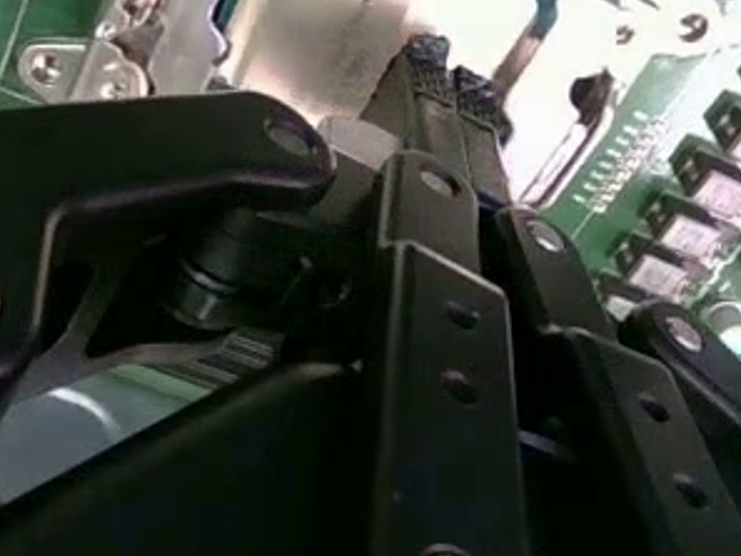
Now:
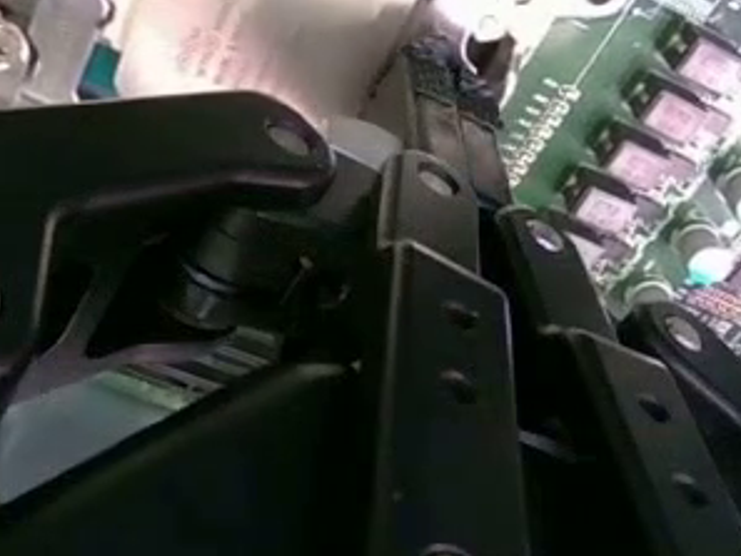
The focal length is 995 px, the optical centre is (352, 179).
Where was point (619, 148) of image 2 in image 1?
[705, 177]
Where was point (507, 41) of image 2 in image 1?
[604, 77]
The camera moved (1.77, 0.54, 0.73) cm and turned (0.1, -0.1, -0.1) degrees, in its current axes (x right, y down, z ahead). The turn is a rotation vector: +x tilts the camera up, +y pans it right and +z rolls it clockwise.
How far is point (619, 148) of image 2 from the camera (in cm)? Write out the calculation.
Match in image 1: (705, 177)
Lens distortion: small
Corrected for the turn = (705, 177) rotated by (-0.1, 0.1, 0.1) degrees = (707, 179)
Parallax in x = 707 - 619 = 88 px
Pixels from centre = 707 - 352 = 355 px
Depth = (focal length · move right - pixels from centre · move ahead) / parallax = (995 · 1.77 - 355 · 0.73) / 88 = (1761.15 - 259.15) / 88 = 1502 / 88 = 17.1 cm
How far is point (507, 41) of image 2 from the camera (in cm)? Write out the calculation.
Match in image 1: (604, 77)
Lens distortion: small
Corrected for the turn = (604, 77) rotated by (-0.1, 0.1, 0.1) degrees = (606, 79)
Parallax in x = 606 - 507 = 99 px
Pixels from centre = 606 - 352 = 254 px
Depth = (focal length · move right - pixels from centre · move ahead) / parallax = (995 · 1.77 - 254 · 0.73) / 99 = (1761.15 - 185.42) / 99 = 1575.73 / 99 = 15.9 cm
